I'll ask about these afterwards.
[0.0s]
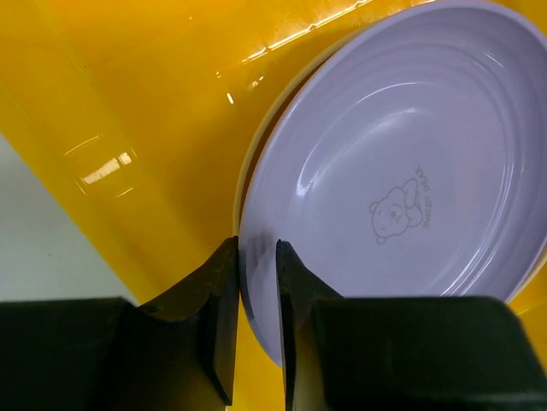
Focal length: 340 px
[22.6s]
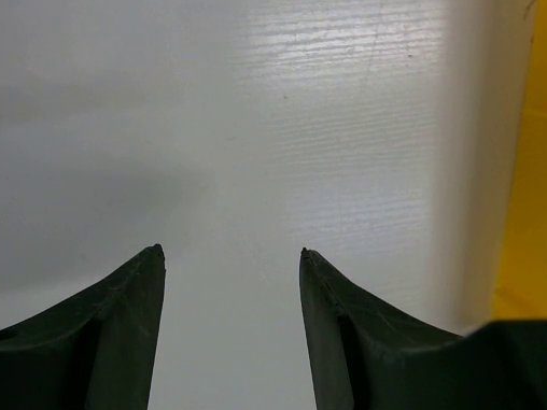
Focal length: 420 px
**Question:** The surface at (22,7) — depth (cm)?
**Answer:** 17.8cm

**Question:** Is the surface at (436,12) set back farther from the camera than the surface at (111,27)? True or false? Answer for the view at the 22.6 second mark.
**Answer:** True

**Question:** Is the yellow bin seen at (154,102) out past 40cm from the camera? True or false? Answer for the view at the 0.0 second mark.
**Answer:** False

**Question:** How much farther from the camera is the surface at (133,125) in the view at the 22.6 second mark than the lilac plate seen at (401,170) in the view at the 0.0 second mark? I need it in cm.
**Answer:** 3.4cm

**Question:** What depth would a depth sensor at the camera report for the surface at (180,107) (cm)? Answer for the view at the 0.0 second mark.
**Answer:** 16.8cm

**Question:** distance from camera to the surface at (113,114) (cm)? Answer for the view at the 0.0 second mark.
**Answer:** 16.3cm

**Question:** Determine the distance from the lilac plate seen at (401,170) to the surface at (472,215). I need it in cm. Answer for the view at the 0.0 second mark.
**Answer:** 6.2cm

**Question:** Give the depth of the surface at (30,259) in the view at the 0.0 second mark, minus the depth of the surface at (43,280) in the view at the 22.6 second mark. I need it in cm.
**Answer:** -4.1cm

